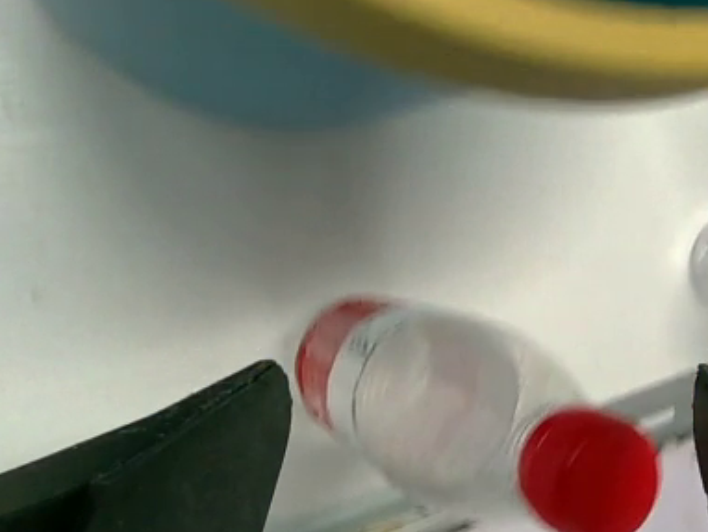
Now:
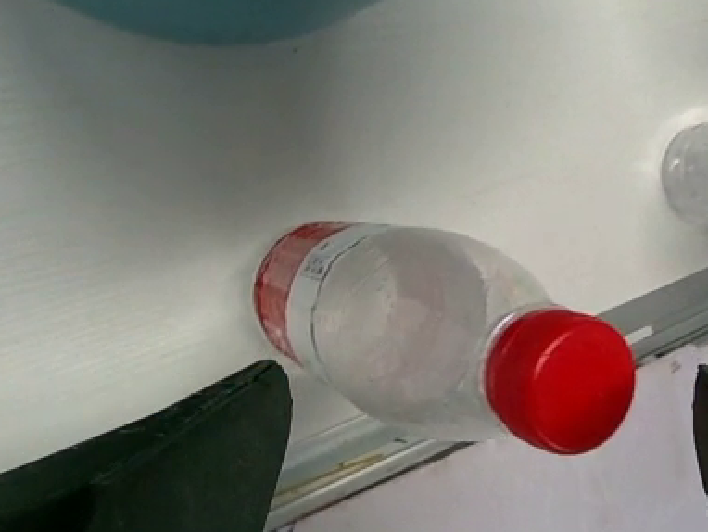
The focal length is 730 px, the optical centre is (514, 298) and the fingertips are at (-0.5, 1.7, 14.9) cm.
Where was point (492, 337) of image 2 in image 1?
[526, 430]
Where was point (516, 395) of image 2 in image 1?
[546, 485]
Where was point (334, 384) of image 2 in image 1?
[369, 457]
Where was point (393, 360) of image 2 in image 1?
[428, 438]
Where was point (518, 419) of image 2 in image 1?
[547, 507]
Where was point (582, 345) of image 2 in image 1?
[611, 447]
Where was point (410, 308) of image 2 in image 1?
[447, 392]
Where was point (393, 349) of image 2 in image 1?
[429, 428]
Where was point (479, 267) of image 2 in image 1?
[514, 361]
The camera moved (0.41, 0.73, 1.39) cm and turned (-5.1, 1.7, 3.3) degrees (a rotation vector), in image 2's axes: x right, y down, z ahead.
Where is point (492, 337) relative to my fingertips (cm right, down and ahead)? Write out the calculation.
In image 1: (526, 430)
Lens distortion: small
Corrected for the turn = (526, 430) rotated by (5.1, -1.7, -3.3) degrees = (510, 364)
Disparity in y = 364 - 337 = 27 px
Pixels from centre = 364 - 298 = 66 px
Depth = (focal length * move down - pixels from centre * move ahead) / disparity = (730 * 0.73 - 66 * 1.39) / 27 = (532.9 - 91.74) / 27 = 441.16 / 27 = 16.3 cm
Right of the camera = (x - centre x) * depth / focal length = (492 - 514) * 16.3 / 730 = -0.5 cm
Down from the camera = (y - centre y) * depth / focal length = (337 - 298) * 16.3 / 730 = 0.9 cm
From the fingertips = (right, down, depth) - fingertips = (-0.5, 0.9, 16.3) - (-0.5, 1.7, 14.9) = (0.0, -0.8, 1.4) cm
Is that point where the fingertips would close? maybe
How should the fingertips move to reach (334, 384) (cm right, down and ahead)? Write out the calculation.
In image 1: (369, 457)
Lens distortion: small
Corrected for the turn = (369, 457) rotated by (5.1, -1.7, -3.3) degrees = (356, 399)
Disparity in x = 356 - 334 = 22 px
Pixels from centre = 356 - 514 = -158 px
Depth = (focal length * move right - pixels from centre * move ahead) / disparity = (730 * 0.41 - (-158) * 1.39) / 22 = (299.3 - (-219.62)) / 22 = 518.92 / 22 = 23.6 cm
Right of the camera = (x - centre x) * depth / focal length = (334 - 514) * 23.6 / 730 = -5.8 cm
Down from the camera = (y - centre y) * depth / focal length = (384 - 298) * 23.6 / 730 = 2.8 cm
From the fingertips = (right, down, depth) - fingertips = (-5.8, 2.8, 23.6) - (-0.5, 1.7, 14.9) = (-5.3, 1.1, 8.7) cm
Is that point where the fingertips would close? no
